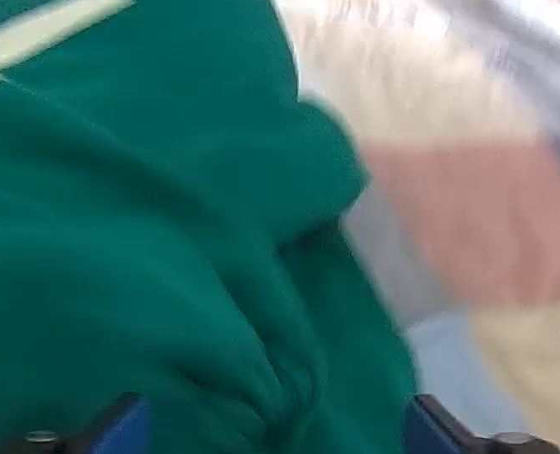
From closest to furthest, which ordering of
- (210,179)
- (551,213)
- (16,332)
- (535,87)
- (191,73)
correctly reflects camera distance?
1. (16,332)
2. (210,179)
3. (191,73)
4. (551,213)
5. (535,87)

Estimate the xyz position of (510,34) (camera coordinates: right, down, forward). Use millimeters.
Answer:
(288, -243, 732)

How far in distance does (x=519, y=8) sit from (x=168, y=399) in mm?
796

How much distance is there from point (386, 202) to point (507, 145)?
18.9cm

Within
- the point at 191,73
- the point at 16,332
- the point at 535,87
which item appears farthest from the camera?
the point at 535,87

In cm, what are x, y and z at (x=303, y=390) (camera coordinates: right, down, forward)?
(0.9, 6.2, 23.6)

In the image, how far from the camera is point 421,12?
0.695 meters

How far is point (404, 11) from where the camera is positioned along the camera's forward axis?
0.683 metres

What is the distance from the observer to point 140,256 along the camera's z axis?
0.225 m

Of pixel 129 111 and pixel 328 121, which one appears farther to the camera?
pixel 328 121

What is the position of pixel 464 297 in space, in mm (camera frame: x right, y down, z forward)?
(117, 44, 390)

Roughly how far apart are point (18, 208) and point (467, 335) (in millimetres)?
263

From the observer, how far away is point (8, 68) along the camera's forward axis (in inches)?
11.45

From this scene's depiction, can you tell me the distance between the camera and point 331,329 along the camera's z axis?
30.4cm

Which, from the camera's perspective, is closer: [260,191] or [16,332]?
[16,332]

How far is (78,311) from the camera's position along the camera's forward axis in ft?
0.664

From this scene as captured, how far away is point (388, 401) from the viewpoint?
271 mm

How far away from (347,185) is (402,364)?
107 mm

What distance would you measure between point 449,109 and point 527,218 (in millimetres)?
138

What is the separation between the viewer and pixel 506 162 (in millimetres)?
534

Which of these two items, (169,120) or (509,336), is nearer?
(169,120)

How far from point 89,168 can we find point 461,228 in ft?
0.936

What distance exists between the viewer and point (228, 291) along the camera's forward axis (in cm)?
24.7
